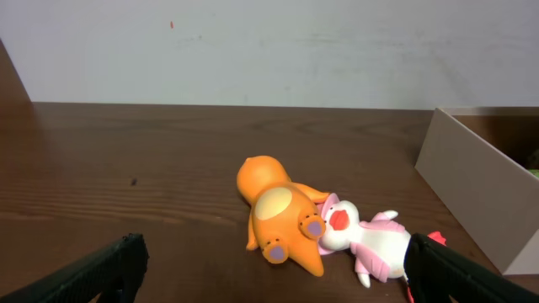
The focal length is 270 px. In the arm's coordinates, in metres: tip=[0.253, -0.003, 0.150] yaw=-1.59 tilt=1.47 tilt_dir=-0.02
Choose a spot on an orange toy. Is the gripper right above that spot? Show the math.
Orange toy: at (287, 225)
Where the gripper would land: below the image
Gap right in the image ≈ 0.017 m
Gap up in the image ≈ 0.109 m
Image right, in the arm's axes = (cos(yaw), sin(yaw)) = (cos(-1.59), sin(-1.59)) = (-0.019, -1.000)
Image up, in the arm's axes = (-sin(yaw), cos(yaw)) = (1.000, -0.019)
Move = gap right × image right + gap up × image up = 0.017 × (-0.019, -1.000) + 0.109 × (1.000, -0.019) = (0.109, -0.019) m
Target = tip + move = (0.253, -0.003) + (0.109, -0.019) = (0.362, -0.022) m
Distance to move = √(0.109² + (-0.019)²) = 0.111 m
Lined up (within 0.02 m)? 0.111 ≥ 0.02, so no
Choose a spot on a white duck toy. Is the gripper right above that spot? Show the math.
White duck toy: at (376, 239)
Where the gripper would land: below the image
Gap right in the image ≈ 0.102 m
Gap up in the image ≈ 0.111 m
Image right, in the arm's axes = (cos(yaw), sin(yaw)) = (cos(-1.59), sin(-1.59)) = (-0.019, -1.000)
Image up, in the arm's axes = (-sin(yaw), cos(yaw)) = (1.000, -0.019)
Move = gap right × image right + gap up × image up = 0.102 × (-0.019, -1.000) + 0.111 × (1.000, -0.019) = (0.109, -0.104) m
Target = tip + move = (0.253, -0.003) + (0.109, -0.104) = (0.362, -0.107) m
Distance to move = √(0.109² + (-0.104)²) = 0.151 m
Lined up (within 0.02 m)? 0.151 ≥ 0.02, so no
